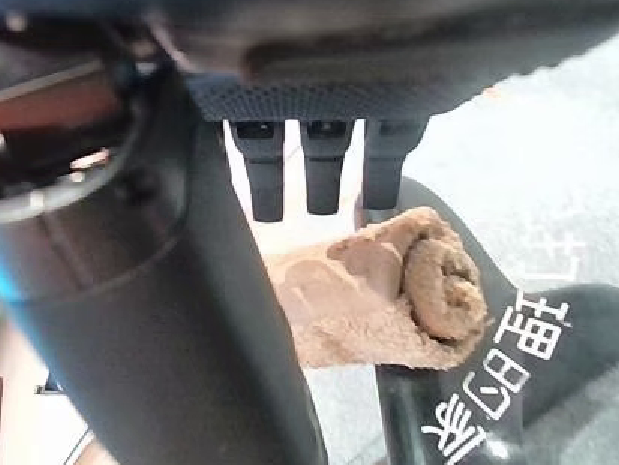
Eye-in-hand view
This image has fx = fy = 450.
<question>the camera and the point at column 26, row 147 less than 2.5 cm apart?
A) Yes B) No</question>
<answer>B</answer>
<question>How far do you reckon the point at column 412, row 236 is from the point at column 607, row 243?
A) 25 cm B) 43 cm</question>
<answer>B</answer>
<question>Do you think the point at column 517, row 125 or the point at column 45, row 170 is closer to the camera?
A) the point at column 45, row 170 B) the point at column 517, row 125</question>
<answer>A</answer>
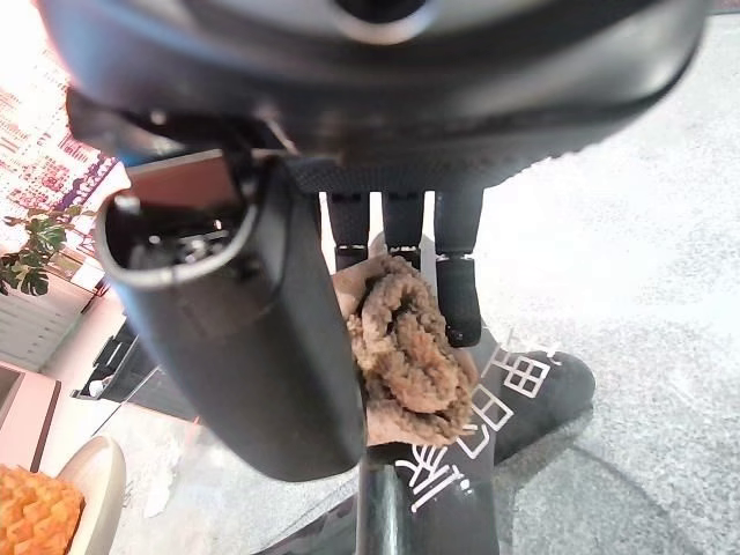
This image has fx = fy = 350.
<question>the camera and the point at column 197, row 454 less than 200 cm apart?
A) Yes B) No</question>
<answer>A</answer>
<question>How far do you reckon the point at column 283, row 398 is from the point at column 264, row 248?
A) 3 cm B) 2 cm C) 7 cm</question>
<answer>A</answer>
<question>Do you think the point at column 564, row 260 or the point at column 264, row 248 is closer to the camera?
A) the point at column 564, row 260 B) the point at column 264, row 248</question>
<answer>B</answer>
